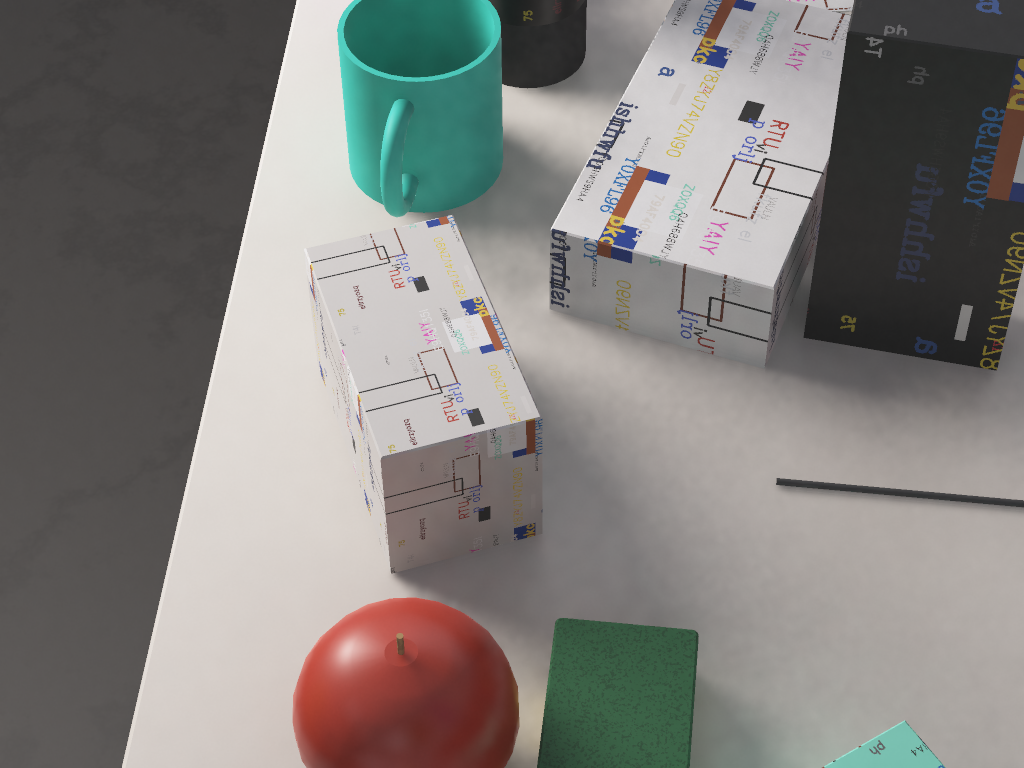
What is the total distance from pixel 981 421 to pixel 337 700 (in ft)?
1.094

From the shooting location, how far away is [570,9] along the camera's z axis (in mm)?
1022

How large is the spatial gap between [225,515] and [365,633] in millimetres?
152

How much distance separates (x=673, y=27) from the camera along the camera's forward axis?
3.274 feet

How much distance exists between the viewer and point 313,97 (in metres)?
1.046

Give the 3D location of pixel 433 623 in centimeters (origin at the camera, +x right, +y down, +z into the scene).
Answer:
(-2.8, 8.7, 73.9)

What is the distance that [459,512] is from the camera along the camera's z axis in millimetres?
830

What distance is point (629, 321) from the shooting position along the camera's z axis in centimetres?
93.0

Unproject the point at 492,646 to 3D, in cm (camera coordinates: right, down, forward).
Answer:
(-0.7, 9.6, 74.7)

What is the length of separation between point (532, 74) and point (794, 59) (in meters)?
0.139

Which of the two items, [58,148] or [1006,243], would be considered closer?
[1006,243]

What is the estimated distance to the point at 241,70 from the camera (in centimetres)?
208.7

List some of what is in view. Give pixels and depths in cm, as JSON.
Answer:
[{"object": "mug", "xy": [422, 116], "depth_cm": 94.3}]

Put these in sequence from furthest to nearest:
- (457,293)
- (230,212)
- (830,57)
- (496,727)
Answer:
(230,212) → (830,57) → (457,293) → (496,727)

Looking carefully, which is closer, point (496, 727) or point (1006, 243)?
point (496, 727)

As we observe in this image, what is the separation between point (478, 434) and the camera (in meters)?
0.797

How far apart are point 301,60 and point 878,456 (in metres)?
0.380

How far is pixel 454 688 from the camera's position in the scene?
28.48 inches
